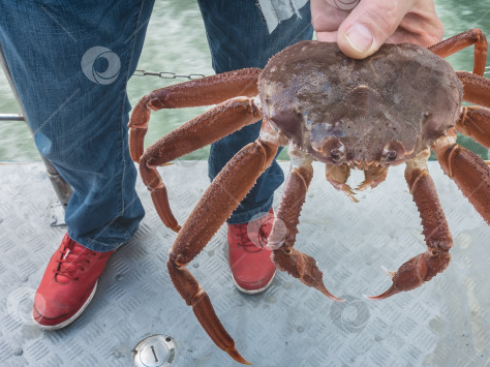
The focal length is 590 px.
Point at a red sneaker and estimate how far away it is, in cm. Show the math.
Location: (67, 284)
Opposite edges: (42, 328), (88, 249)
Apparent size = √((88 - 42)² + (328 - 249)²) = 91 px
Actual size ≈ 16.0 cm
Distance from the camera = focal length × actual size / apparent size = 590 × 16.0 / 91 = 103.7 cm
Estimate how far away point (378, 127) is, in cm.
66.7
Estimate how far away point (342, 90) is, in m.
0.673
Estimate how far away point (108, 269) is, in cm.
111.8
